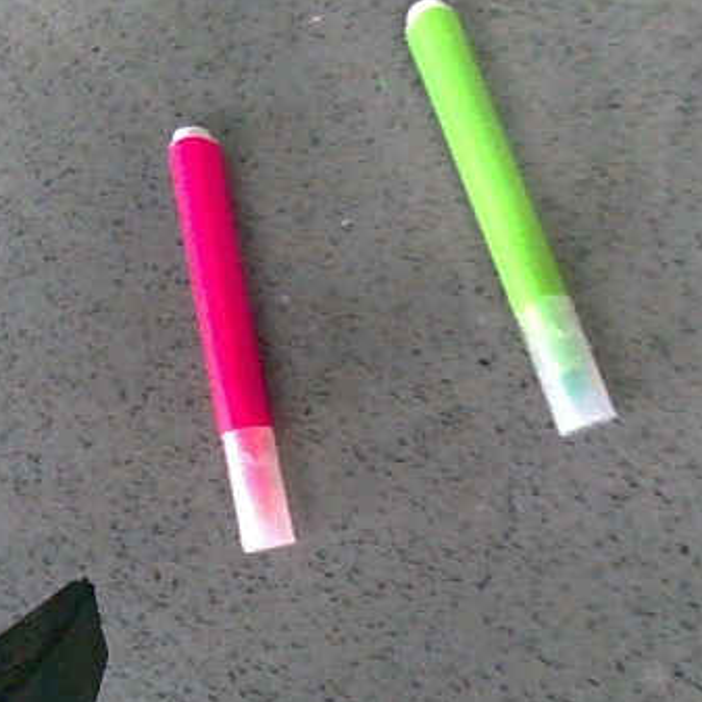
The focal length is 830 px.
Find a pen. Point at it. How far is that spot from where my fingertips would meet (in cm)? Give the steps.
Where the fingertips would meet: pixel (424, 609), depth ≈ 10.0 cm
Pen: pixel (240, 400), depth ≈ 23.9 cm
Ahead = object depth - fingertip depth = 23.9 - 10.0 = 13.9 cm
Right of the fingertips ≈ -4.2 cm
Down from the fingertips ≈ -2.9 cm
Total distance = sqrt(ahead^2 + right^2 + down^2) = sqrt(13.9^2 + (-4.2)^2 + (-2.9)^2) = 14.8 cm
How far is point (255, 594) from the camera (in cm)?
24.5
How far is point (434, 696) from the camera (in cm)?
22.8
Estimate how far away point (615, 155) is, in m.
0.225
